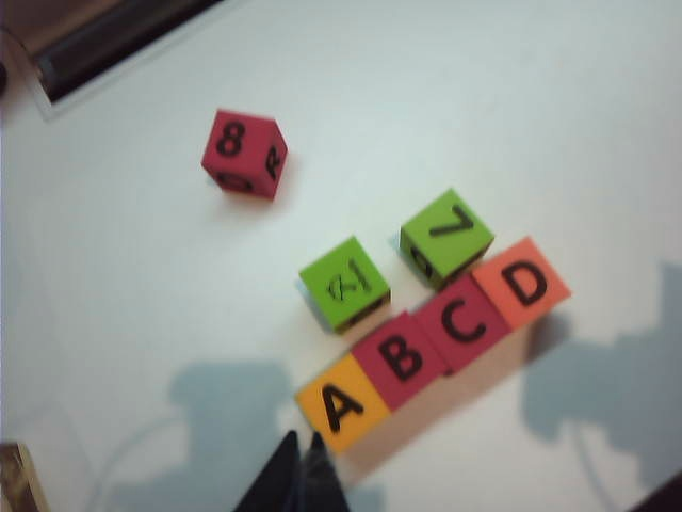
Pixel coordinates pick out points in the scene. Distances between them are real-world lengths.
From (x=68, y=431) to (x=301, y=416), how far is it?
0.194 meters

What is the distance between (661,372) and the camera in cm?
37.0

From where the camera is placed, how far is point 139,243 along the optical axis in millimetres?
437

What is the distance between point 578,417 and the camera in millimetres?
367

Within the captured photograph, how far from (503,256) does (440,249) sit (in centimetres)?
4.5

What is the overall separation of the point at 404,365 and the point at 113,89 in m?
0.390

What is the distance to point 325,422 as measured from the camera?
13.18 inches

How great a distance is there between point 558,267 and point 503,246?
4.6cm

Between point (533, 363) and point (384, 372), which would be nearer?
point (384, 372)

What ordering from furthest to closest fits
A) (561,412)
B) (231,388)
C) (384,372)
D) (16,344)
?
1. (16,344)
2. (231,388)
3. (561,412)
4. (384,372)

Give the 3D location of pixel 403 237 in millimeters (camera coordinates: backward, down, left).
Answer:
(-380, -16, -42)

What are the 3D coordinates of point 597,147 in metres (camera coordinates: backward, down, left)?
(-0.419, -0.094, -0.213)

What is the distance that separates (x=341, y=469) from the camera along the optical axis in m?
0.373

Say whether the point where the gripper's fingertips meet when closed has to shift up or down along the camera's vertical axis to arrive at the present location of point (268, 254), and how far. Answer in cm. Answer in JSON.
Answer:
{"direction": "up", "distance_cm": 4.0}

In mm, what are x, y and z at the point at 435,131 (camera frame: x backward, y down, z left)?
(-437, -113, -77)

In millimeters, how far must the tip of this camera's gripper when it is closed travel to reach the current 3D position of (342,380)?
251

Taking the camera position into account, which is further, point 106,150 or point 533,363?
point 106,150

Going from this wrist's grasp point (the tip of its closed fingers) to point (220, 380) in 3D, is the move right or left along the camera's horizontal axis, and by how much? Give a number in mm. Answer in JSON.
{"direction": "left", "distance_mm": 98}

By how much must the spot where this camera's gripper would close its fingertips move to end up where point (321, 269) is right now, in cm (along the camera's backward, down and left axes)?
(-26.9, -2.9, 1.3)

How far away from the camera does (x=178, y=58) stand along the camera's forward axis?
18.99 inches

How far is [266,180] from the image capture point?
408 mm

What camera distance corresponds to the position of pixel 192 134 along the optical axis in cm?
46.0

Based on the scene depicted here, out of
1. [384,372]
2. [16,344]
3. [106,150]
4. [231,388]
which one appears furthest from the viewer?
[106,150]

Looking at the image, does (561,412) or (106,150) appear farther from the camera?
(106,150)

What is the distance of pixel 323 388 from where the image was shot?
1.116 feet

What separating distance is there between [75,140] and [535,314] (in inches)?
17.47

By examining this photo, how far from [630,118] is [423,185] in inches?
7.39
